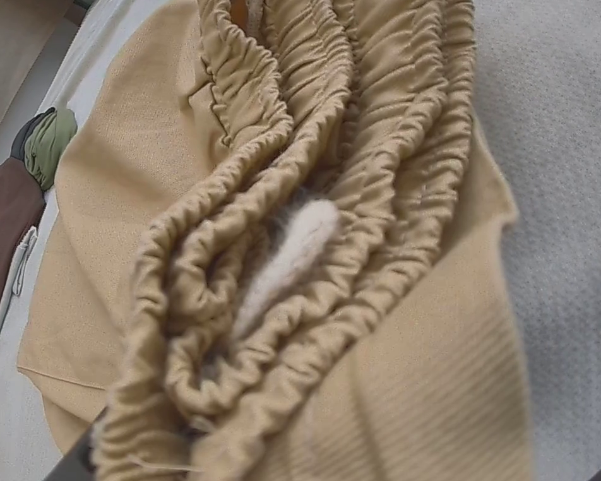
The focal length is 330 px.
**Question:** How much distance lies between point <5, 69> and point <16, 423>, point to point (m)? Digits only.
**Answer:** 1.08

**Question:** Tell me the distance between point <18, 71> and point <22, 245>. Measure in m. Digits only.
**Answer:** 0.88

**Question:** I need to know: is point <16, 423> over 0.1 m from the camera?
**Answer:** Yes.

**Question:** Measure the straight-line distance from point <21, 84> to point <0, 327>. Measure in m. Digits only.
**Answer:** 0.89

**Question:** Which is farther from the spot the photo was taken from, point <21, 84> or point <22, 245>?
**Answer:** point <21, 84>

